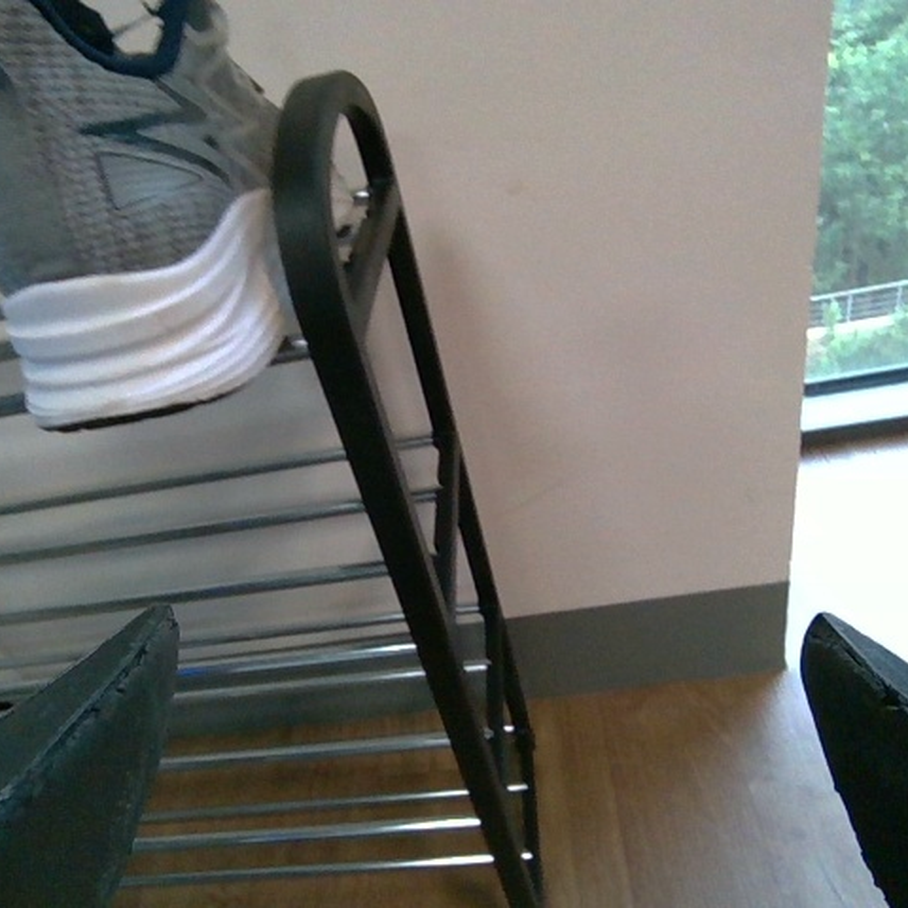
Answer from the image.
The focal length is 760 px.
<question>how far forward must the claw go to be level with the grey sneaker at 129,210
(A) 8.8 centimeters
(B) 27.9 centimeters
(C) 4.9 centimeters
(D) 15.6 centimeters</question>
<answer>(D) 15.6 centimeters</answer>
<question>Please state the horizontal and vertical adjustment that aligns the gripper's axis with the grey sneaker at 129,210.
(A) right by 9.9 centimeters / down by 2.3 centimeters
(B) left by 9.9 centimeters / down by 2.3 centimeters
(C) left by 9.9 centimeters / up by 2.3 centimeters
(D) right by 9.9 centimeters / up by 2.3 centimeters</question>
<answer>(C) left by 9.9 centimeters / up by 2.3 centimeters</answer>
